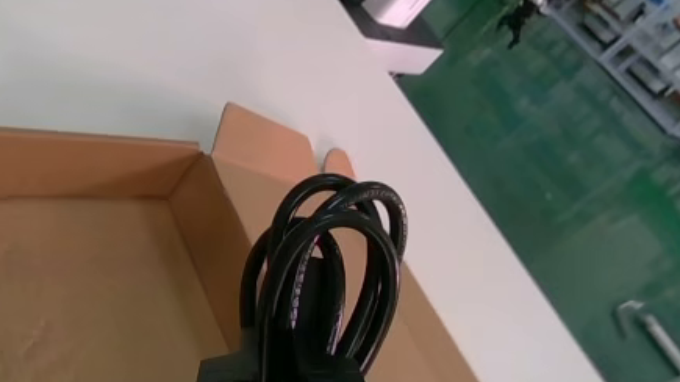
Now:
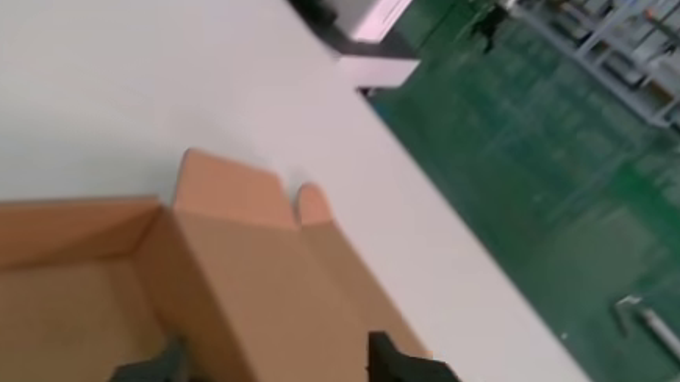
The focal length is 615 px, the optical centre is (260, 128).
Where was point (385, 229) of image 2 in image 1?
[406, 200]
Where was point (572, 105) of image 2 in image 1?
[592, 108]
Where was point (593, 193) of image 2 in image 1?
[604, 197]
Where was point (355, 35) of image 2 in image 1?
[381, 19]
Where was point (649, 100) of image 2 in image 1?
[671, 110]
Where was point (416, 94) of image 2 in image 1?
[436, 84]
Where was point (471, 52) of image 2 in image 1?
[494, 46]
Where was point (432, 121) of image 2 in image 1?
[450, 111]
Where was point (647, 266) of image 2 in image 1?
[653, 274]
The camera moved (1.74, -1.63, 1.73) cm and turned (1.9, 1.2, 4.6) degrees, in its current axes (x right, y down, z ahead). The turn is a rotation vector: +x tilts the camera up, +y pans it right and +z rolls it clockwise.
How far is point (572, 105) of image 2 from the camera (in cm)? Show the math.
Match in image 1: (592, 108)
Lens distortion: small
Without the rotation = (592, 108) rotated by (-1.9, -1.2, -4.6) degrees = (573, 103)
Disparity in y = 103 - 105 = -2 px, too small to triangulate
Depth ≈ 368.4 cm
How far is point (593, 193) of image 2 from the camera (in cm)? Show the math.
Match in image 1: (604, 197)
Lens distortion: small
Without the rotation = (604, 197) rotated by (-1.9, -1.2, -4.6) degrees = (594, 190)
Disparity in y = 190 - 193 = -3 px, too small to triangulate
Depth ≈ 287.1 cm
